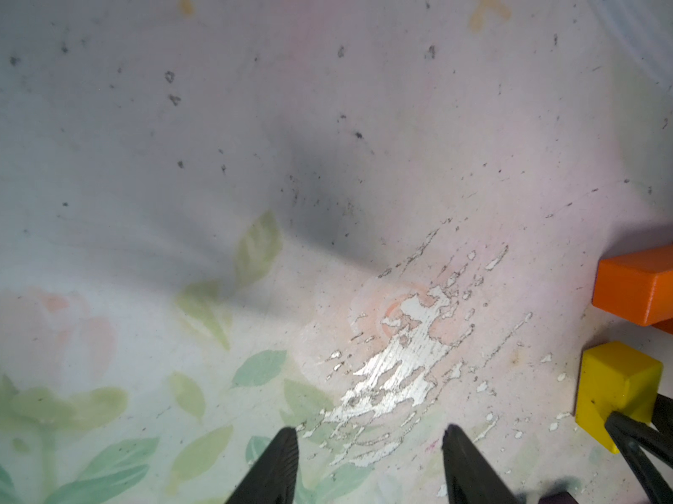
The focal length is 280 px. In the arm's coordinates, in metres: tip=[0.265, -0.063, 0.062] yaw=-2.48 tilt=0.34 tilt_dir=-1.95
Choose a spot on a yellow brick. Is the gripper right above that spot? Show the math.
Yellow brick: pixel (620, 375)
Spot straight below the gripper: (342, 343)
Gap right in the image ≈ 0.162 m
Gap up in the image ≈ -0.033 m
Image right, in the arm's axes = (cos(yaw), sin(yaw)) = (cos(-2.48), sin(-2.48)) = (-0.789, -0.614)
Image up, in the arm's axes = (-sin(yaw), cos(yaw)) = (0.614, -0.789)
Move = gap right × image right + gap up × image up = 0.162 × (-0.789, -0.614) + (-0.033) × (0.614, -0.789) = (-0.148, -0.073) m
New position = tip + move = (0.265, -0.063) + (-0.148, -0.073) = (0.117, -0.136) m
Length of the move = √((-0.148)² + (-0.073)²) = 0.165 m
Lined up (within 0.02 m)? 0.165 ≥ 0.02, so no
